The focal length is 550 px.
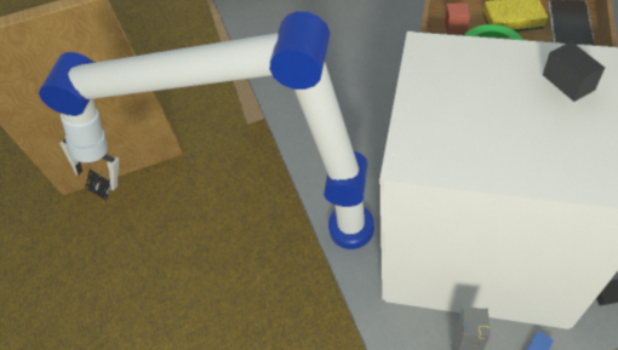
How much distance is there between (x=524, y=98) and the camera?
0.80 meters

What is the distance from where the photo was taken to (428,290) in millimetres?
1002

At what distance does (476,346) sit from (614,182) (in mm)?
355

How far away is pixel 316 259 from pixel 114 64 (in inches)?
47.53

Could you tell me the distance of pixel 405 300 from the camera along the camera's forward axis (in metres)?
1.07

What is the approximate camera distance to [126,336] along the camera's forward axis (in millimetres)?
1887

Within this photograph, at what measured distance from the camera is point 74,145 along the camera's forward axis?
1.07 metres

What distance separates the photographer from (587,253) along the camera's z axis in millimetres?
782

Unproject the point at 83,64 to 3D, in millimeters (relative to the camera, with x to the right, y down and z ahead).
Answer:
(-385, -189, 974)

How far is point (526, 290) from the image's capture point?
91.7cm

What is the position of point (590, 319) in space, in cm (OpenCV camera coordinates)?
(54.6, 27.9, 101.6)

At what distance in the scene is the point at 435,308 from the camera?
1064 millimetres

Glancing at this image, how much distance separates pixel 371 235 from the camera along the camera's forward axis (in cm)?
116.2

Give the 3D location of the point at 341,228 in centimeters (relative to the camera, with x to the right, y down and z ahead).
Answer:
(7.0, 11.3, 114.9)
